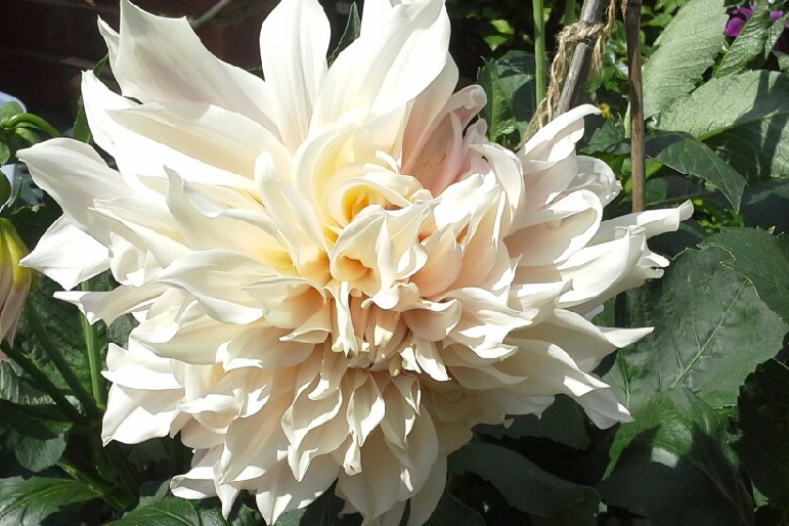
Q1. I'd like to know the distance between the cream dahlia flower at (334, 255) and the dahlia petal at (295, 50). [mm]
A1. About 74 mm

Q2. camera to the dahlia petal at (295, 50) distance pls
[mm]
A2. About 566 mm

